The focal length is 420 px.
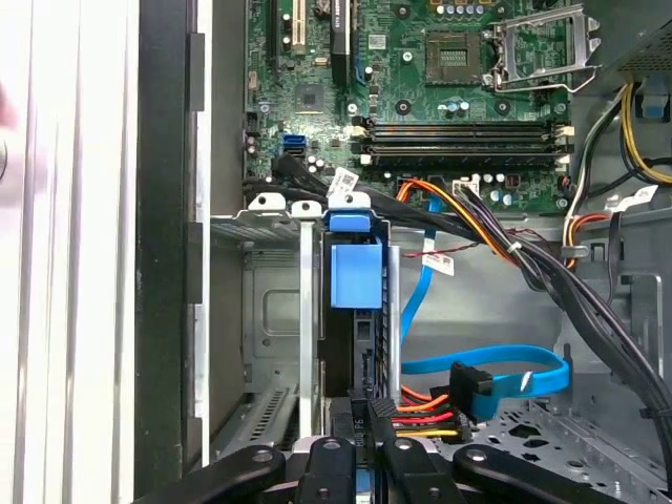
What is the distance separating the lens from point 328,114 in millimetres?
316

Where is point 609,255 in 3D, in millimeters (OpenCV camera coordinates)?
(164, -1, 245)

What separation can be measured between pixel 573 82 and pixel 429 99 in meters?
0.103

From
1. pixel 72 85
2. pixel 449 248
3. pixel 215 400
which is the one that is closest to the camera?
pixel 215 400

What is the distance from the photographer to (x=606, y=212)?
31.8 cm

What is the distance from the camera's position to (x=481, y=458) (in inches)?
4.19

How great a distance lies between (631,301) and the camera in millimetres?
306

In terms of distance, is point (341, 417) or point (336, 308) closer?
point (341, 417)

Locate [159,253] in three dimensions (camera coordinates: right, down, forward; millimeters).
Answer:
(-66, -1, 157)

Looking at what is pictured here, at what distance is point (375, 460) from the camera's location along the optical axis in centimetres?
12.0

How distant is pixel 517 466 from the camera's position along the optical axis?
4.05 inches

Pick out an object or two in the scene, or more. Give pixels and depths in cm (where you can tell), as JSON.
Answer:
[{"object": "disk", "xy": [355, 274], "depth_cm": 17.2}, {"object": "blue flat cable", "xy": [515, 353]}]

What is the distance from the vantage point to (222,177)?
0.818 feet

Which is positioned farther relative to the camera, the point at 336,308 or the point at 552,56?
the point at 552,56

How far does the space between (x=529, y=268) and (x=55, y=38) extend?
1.340ft

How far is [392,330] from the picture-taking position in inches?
7.15

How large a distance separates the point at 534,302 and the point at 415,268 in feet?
0.322

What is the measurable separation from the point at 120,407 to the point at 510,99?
0.391 m
